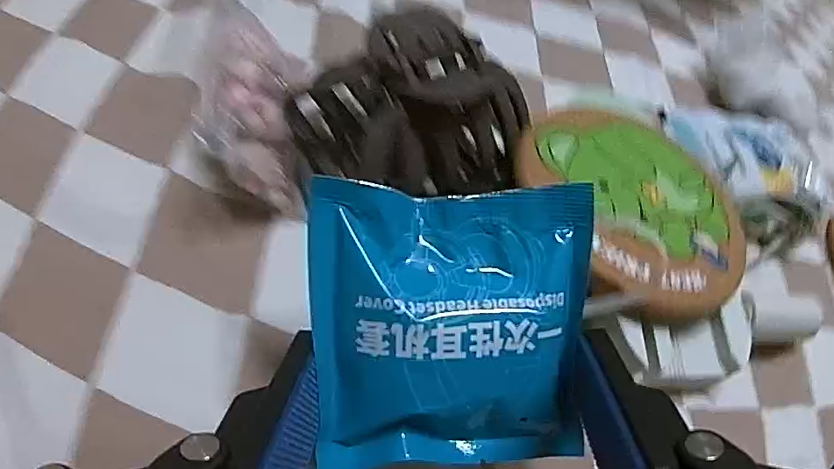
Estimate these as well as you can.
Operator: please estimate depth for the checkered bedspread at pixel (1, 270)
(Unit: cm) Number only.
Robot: 12.0
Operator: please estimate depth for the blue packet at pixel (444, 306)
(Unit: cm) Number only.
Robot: 10.6
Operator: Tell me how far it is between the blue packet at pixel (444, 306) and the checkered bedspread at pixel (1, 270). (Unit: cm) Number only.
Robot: 13.3
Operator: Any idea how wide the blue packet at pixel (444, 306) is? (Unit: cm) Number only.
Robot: 5.6
